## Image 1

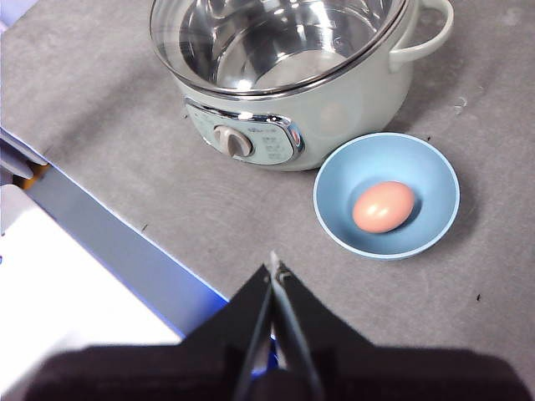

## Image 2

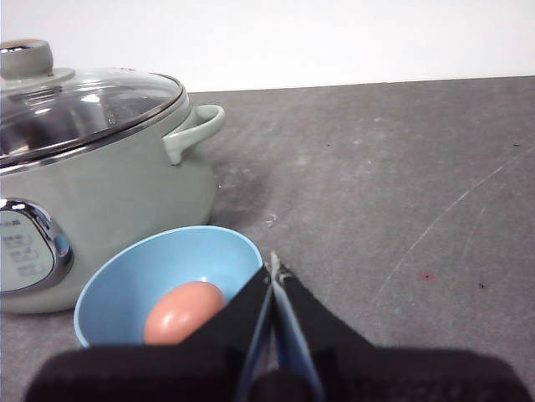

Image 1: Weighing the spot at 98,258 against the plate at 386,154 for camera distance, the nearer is the plate at 386,154.
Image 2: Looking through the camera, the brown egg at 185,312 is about 0.249 m away.
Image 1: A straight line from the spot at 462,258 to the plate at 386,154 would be 0.115 m long.
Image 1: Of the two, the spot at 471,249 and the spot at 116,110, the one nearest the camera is the spot at 471,249.
